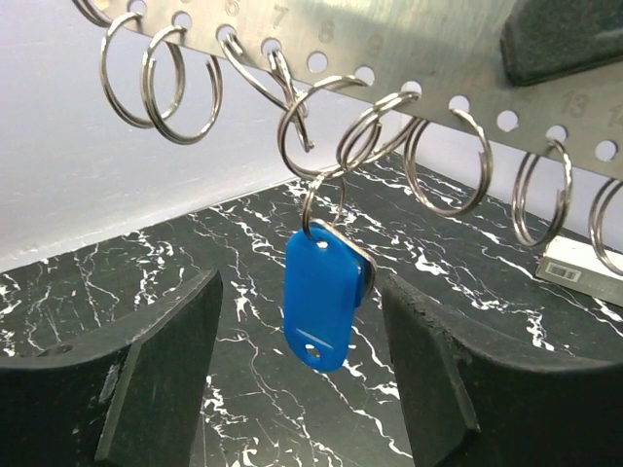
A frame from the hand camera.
With pixel columns counted from the left edge, is the small white box at pixel <569, 263>'s column minus the centre column positive or negative? Answer: positive
After a vertical flip of this frame, where would the small white box at pixel <569, 263> appear: left or right? Answer: right
